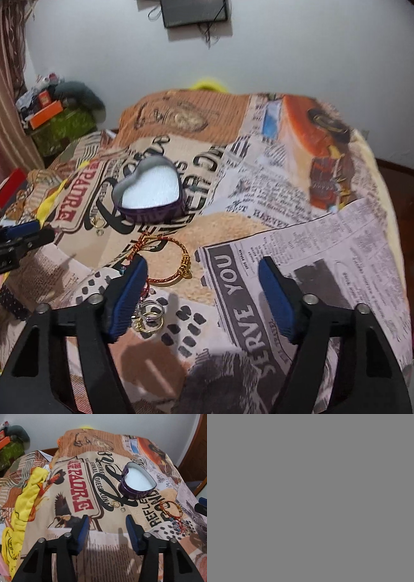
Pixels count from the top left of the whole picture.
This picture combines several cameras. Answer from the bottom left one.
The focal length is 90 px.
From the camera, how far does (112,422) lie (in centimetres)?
95.9

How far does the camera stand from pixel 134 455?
0.424m

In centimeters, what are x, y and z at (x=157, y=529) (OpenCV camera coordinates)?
(9.8, 6.0, 14.4)

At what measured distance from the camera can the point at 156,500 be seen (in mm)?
216

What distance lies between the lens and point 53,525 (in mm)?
144

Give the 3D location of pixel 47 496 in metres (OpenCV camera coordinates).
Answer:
(-0.133, -0.003, 0.194)

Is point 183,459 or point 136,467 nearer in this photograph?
point 136,467

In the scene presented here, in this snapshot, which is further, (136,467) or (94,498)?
(136,467)

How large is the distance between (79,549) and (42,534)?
0.439ft

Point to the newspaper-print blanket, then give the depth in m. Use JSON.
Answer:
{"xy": [102, 560], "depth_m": 0.110}

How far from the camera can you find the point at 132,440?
0.588m

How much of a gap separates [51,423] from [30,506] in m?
1.260

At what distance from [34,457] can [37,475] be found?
460mm

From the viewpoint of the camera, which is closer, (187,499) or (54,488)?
(54,488)

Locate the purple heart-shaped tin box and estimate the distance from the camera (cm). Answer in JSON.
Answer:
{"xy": [137, 480], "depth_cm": 22.6}

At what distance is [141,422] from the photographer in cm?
95.1

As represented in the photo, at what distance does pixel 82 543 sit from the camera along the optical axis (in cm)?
8.2

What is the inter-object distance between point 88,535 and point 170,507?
0.621 ft

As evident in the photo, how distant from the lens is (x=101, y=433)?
1.770 ft
